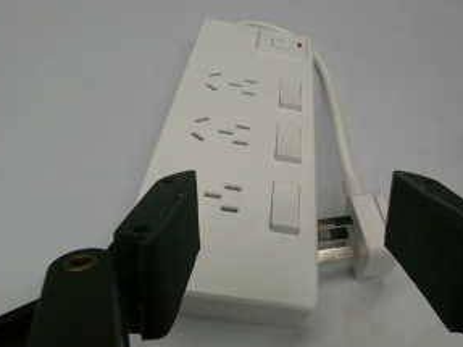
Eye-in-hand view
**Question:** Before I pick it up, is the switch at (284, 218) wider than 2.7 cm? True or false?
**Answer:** False

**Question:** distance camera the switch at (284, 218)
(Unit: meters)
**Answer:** Roughly 0.163 m

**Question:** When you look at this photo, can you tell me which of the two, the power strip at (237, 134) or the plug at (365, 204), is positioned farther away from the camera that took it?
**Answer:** The power strip

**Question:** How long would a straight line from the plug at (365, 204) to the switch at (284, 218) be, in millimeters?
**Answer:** Roughly 39 mm

